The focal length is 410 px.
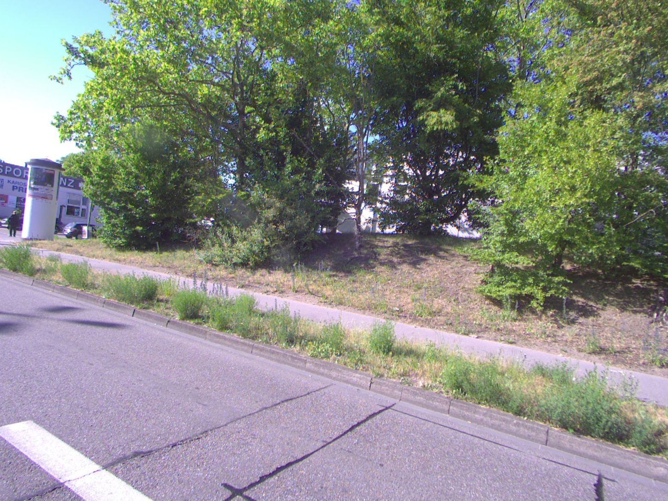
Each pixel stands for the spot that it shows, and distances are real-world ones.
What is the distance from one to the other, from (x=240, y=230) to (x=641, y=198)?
37.3 feet

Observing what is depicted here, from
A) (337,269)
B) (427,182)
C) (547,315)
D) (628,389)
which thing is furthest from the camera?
(427,182)

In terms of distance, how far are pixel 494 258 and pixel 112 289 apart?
869cm

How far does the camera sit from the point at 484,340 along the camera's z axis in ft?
27.3

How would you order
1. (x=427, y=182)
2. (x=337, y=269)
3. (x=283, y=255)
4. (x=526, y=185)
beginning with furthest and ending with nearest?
(x=427, y=182)
(x=283, y=255)
(x=337, y=269)
(x=526, y=185)

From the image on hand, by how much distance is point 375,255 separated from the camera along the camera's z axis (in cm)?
1385

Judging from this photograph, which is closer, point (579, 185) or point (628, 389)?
point (628, 389)

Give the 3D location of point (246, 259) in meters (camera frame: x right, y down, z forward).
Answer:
(-2.99, 0.30, 14.03)

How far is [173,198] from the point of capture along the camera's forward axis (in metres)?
17.0

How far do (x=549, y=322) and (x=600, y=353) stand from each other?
1.54 meters

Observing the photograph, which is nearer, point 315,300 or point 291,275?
point 315,300

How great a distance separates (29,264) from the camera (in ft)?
34.1

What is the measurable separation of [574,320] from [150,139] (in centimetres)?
1575

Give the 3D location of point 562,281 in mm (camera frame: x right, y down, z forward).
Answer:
(5205, 682, 9433)

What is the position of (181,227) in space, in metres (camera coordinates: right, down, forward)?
(-6.38, -0.90, 17.21)

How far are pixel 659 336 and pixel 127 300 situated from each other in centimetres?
985

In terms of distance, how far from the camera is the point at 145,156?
16630mm

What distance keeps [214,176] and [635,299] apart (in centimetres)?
1306

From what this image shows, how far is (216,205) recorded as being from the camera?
14.4 meters

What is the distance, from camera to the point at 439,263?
12.8m

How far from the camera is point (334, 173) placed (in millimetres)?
18122

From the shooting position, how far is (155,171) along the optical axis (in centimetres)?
1673
